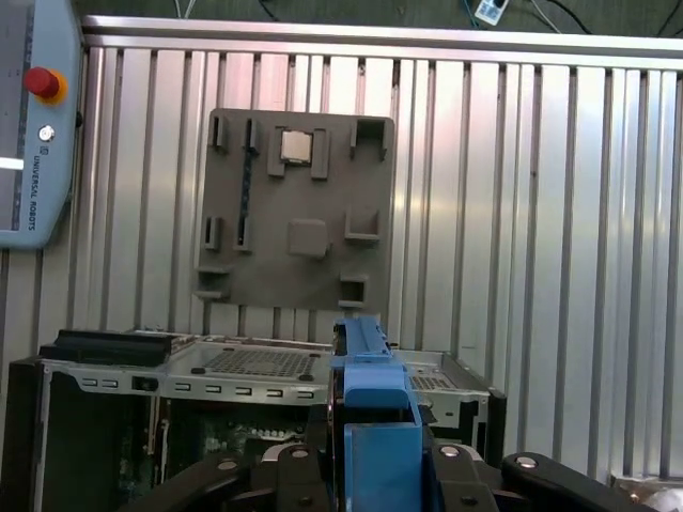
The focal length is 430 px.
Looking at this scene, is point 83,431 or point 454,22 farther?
point 454,22

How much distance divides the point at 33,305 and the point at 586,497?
563mm

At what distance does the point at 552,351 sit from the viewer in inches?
18.58

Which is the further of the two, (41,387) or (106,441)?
(106,441)

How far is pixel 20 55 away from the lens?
45.7 cm

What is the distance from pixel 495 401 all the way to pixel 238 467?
0.797ft

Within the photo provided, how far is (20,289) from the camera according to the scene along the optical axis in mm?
481

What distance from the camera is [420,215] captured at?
47.8 cm

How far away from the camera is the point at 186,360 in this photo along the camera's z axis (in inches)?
13.56

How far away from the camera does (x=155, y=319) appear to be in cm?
47.8

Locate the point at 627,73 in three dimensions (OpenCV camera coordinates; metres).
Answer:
(0.325, -0.208, 0.480)

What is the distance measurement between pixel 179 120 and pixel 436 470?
0.485m

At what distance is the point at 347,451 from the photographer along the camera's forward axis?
112mm

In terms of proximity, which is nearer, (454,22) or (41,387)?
(41,387)

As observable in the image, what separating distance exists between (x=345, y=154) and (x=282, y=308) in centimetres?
18.5

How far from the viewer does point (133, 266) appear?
1.575 ft

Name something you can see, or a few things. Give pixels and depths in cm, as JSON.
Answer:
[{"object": "disk", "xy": [377, 405], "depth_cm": 12.1}]

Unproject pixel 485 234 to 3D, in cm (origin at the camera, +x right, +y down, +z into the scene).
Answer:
(16.2, -2.4, 47.7)
